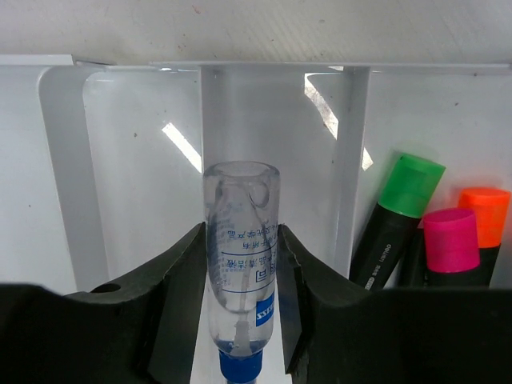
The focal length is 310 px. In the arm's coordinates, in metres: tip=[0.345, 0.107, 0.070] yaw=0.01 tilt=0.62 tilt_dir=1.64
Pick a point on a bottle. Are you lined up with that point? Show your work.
Bottle: at (241, 188)
Spot straight below the gripper: (243, 231)
Offset right in the image ~ 0.001 m
Offset up in the image ~ 0.026 m
Image right, in the arm's axes = (cos(yaw), sin(yaw)) = (cos(0.01), sin(0.01)) = (1.000, 0.010)
Image up, in the arm's axes = (-sin(yaw), cos(yaw)) = (-0.010, 1.000)
Move = offset right * image right + offset up * image up = 0.001 * (1.000, 0.010) + 0.026 * (-0.010, 1.000) = (0.001, 0.026) m
Goal = tip + move = (0.345, 0.107) + (0.001, 0.026) = (0.346, 0.133) m
Length of the move = sqrt(0.001**2 + 0.026**2) = 0.026 m
Lined up (within 0.02 m)? 0.026 >= 0.02, so no
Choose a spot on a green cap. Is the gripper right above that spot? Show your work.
Green cap: at (414, 176)
Spot straight below the gripper: (243, 231)
Offset right in the image ~ 0.093 m
Offset up in the image ~ 0.021 m
Image right, in the arm's axes = (cos(yaw), sin(yaw)) = (cos(0.01), sin(0.01)) = (1.000, 0.010)
Image up, in the arm's axes = (-sin(yaw), cos(yaw)) = (-0.010, 1.000)
Move = offset right * image right + offset up * image up = 0.093 * (1.000, 0.010) + 0.021 * (-0.010, 1.000) = (0.093, 0.022) m
Goal = tip + move = (0.345, 0.107) + (0.093, 0.022) = (0.438, 0.129) m
Length of the move = sqrt(0.093**2 + 0.022**2) = 0.096 m
Lined up (within 0.02 m)? 0.096 >= 0.02, so no
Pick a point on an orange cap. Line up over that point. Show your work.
Orange cap: at (488, 202)
Spot straight below the gripper: (243, 231)
Offset right in the image ~ 0.135 m
Offset up in the image ~ 0.008 m
Image right, in the arm's axes = (cos(yaw), sin(yaw)) = (cos(0.01), sin(0.01)) = (1.000, 0.010)
Image up, in the arm's axes = (-sin(yaw), cos(yaw)) = (-0.010, 1.000)
Move = offset right * image right + offset up * image up = 0.135 * (1.000, 0.010) + 0.008 * (-0.010, 1.000) = (0.135, 0.009) m
Goal = tip + move = (0.345, 0.107) + (0.135, 0.009) = (0.480, 0.116) m
Length of the move = sqrt(0.135**2 + 0.009**2) = 0.135 m
Lined up before the move (within 0.02 m)? 0.135 >= 0.02, so no
